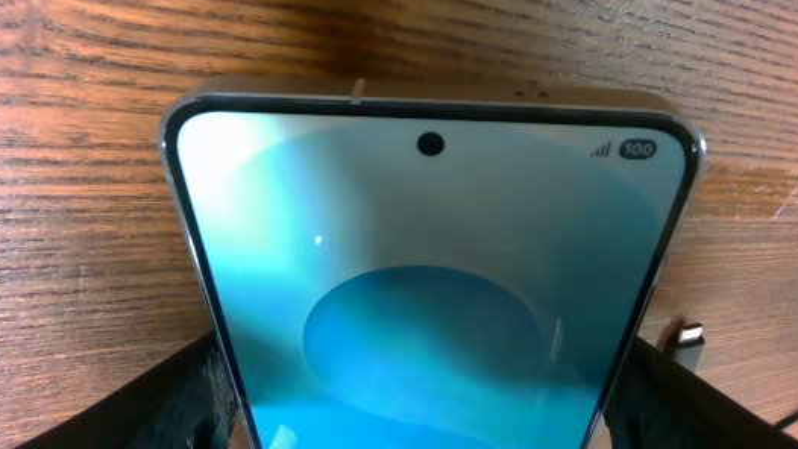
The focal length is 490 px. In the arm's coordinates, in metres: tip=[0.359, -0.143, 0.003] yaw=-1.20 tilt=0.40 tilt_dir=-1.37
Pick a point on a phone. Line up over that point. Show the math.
Phone: pixel (549, 267)
Going straight down, the gripper lands at: (423, 352)
Error right in the picture: about 0.012 m
Error up in the picture: about 0.032 m
Picture right, in the arm's axes = (cos(yaw), sin(yaw)) = (cos(-1.20), sin(-1.20)) = (0.362, -0.932)
Picture up, in the arm's axes = (-sin(yaw), cos(yaw)) = (0.932, 0.362)
Move = error right * picture right + error up * picture up = 0.012 * (0.362, -0.932) + 0.032 * (0.932, 0.362) = (0.034, 0.000) m
Goal = tip + move = (0.359, -0.143) + (0.034, 0.000) = (0.393, -0.143) m
Length of the move = sqrt(0.034^2 + 0.000^2) = 0.034 m
Lined up before moving (within 0.02 m)? 0.034 >= 0.02, so no
